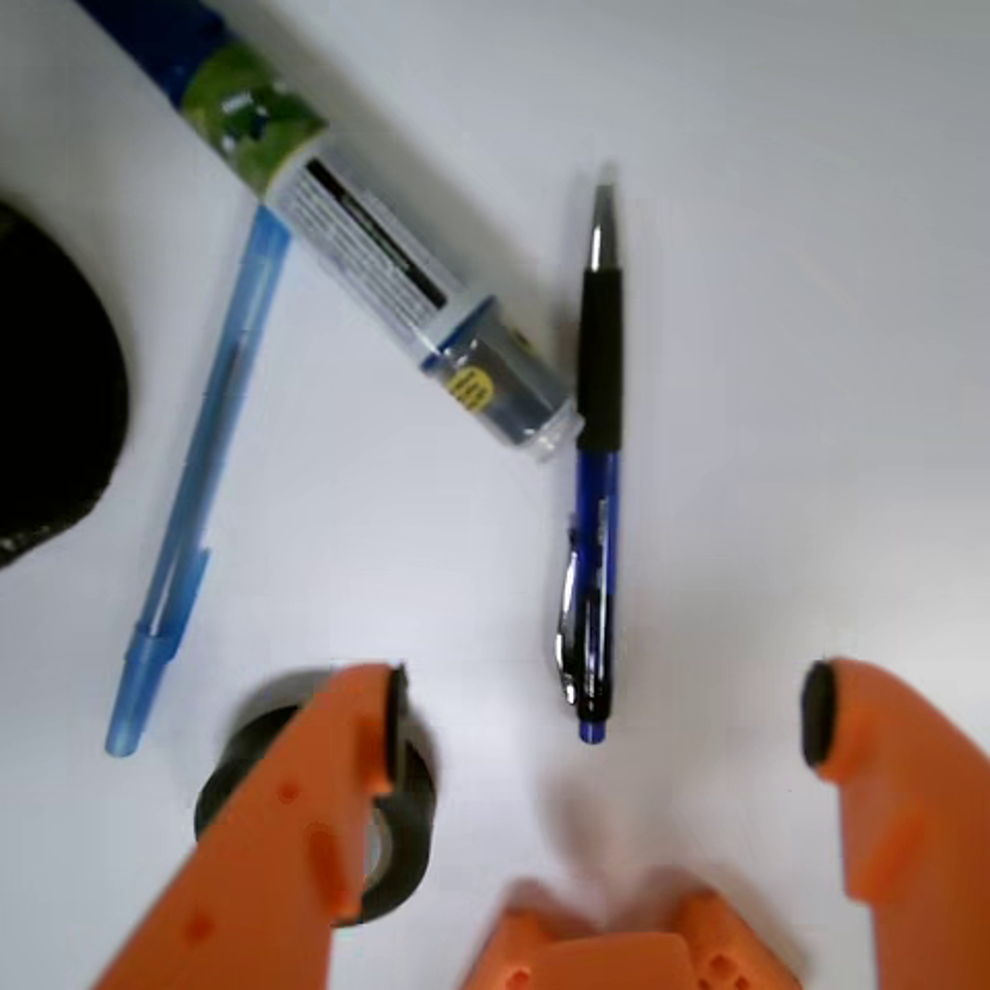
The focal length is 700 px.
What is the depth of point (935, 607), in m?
0.178
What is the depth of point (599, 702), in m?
0.180
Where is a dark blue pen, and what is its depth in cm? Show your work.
Pixel: (597, 465)
Edges: (581, 739), (604, 180)
Apparent span = sqrt((604 - 581)^2 + (739 - 180)^2) = 559 px
True span ≈ 13.4 cm
Depth = focal length * true span / apparent span = 700 * 13.4 / 559 = 16.8 cm
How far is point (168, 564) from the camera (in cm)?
17.7
